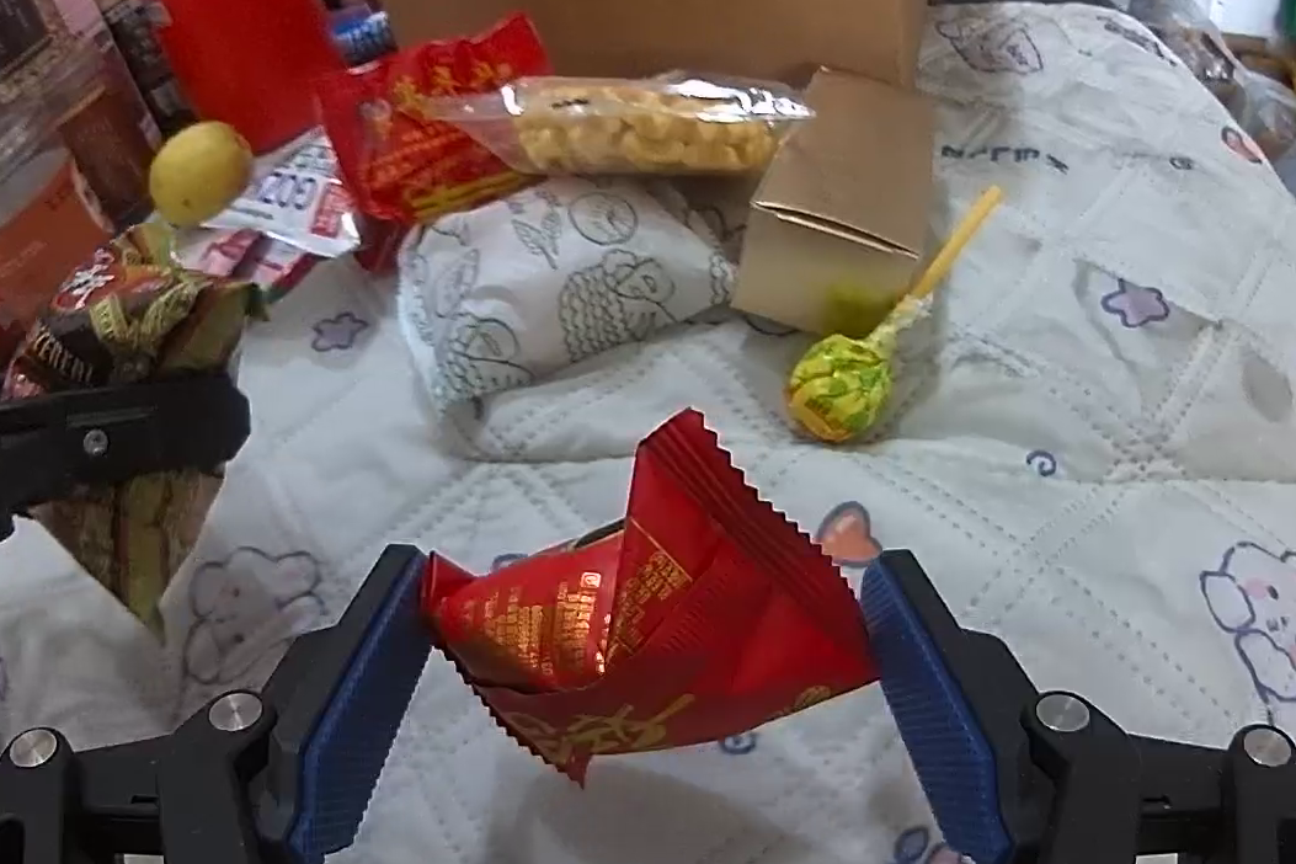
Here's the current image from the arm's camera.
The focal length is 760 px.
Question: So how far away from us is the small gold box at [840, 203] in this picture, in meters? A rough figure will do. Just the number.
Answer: 0.19

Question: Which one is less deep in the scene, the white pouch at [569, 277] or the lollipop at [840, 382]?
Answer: lollipop

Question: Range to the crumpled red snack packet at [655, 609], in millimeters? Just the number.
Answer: 92

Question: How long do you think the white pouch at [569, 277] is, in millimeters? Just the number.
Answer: 96

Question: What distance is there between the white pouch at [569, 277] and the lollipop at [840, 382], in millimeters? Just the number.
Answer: 78

